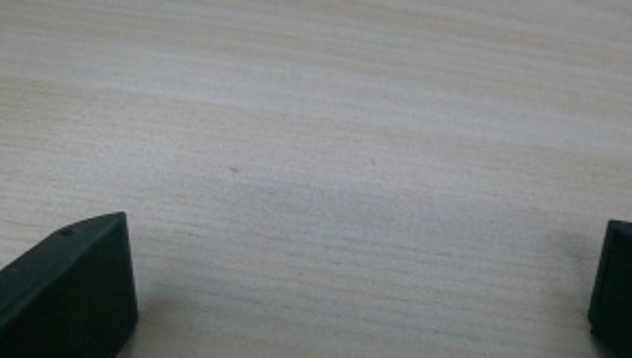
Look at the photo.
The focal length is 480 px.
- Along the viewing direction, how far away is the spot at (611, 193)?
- 14.9 cm.
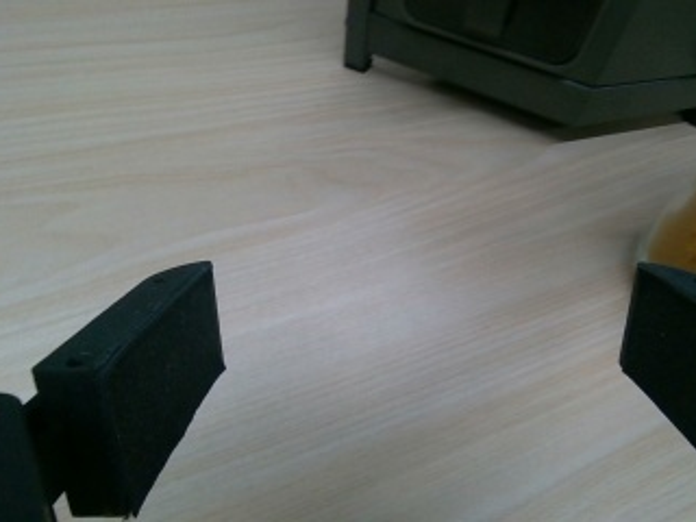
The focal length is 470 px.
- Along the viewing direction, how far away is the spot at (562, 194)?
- 21.3 cm.
